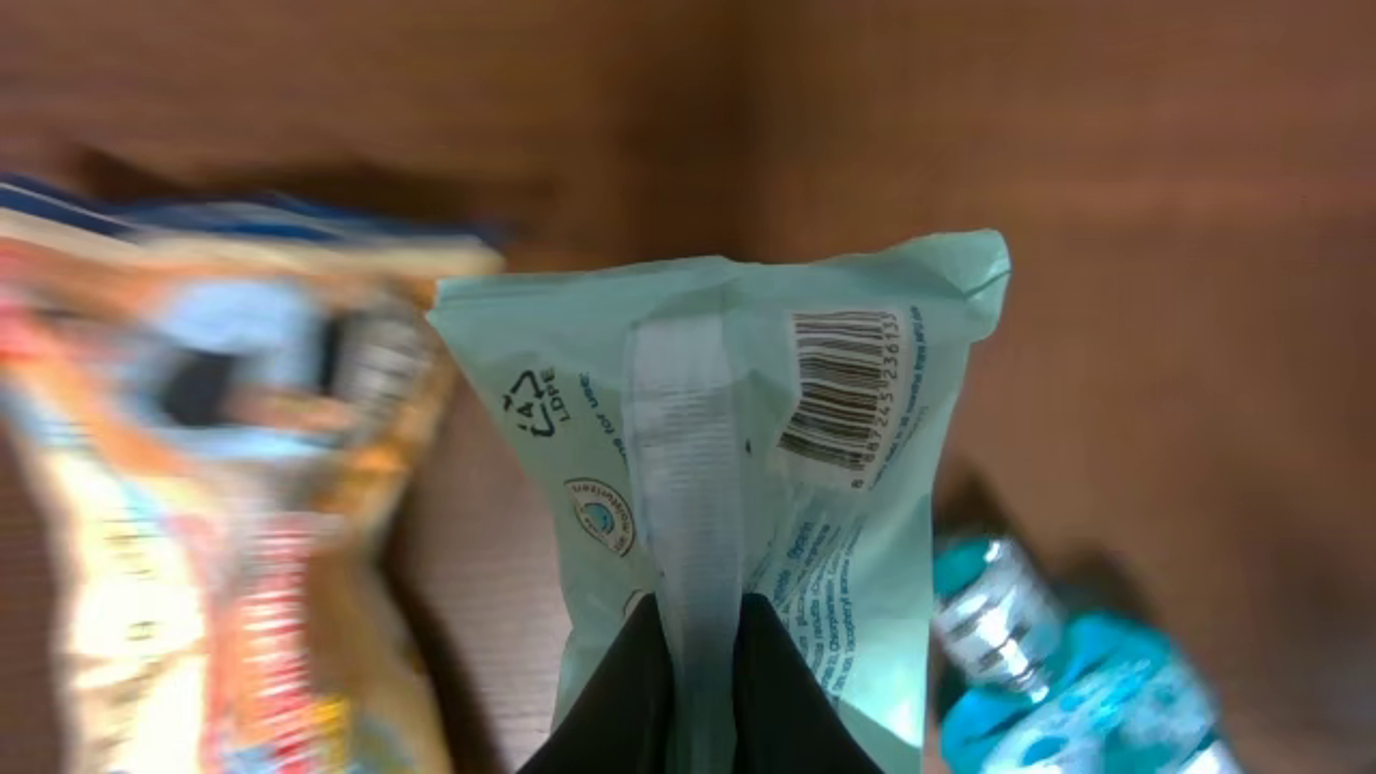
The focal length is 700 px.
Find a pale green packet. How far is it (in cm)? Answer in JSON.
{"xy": [719, 394], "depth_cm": 9.1}
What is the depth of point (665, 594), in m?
0.080
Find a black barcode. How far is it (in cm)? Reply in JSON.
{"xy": [848, 347], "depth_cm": 9.7}
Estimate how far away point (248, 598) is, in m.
0.150
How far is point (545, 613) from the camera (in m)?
0.209
